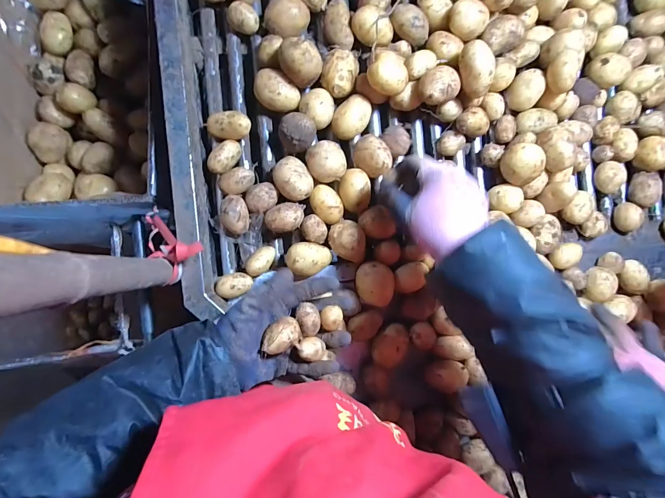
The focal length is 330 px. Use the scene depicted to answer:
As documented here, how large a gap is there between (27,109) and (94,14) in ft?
0.623

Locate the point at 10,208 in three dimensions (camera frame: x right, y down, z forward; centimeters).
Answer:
(-37.8, -4.7, 39.0)

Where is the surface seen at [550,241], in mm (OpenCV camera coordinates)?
(310, -10, 472)

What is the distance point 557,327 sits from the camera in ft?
0.838

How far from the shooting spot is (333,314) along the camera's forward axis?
0.368 meters

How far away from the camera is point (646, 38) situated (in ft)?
1.670

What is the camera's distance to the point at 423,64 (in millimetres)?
429

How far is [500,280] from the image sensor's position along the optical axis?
27.6cm

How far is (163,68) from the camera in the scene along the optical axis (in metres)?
0.380

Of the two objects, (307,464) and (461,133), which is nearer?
(307,464)

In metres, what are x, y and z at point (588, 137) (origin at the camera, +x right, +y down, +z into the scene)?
(0.373, -0.163, 0.483)

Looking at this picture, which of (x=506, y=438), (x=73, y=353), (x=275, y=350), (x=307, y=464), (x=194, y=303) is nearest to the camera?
(x=307, y=464)

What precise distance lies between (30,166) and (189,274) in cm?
38.2

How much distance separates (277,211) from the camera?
16.12 inches

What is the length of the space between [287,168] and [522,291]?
28.7 cm

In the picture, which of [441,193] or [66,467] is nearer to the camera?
[66,467]

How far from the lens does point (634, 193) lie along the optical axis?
1.704 ft

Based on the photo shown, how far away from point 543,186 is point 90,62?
0.737 meters

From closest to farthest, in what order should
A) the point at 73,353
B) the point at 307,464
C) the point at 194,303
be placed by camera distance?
the point at 307,464
the point at 194,303
the point at 73,353

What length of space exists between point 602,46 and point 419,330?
1.665ft

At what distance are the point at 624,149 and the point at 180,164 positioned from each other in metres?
0.633

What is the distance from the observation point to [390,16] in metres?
0.446

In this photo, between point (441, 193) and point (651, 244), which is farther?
point (651, 244)
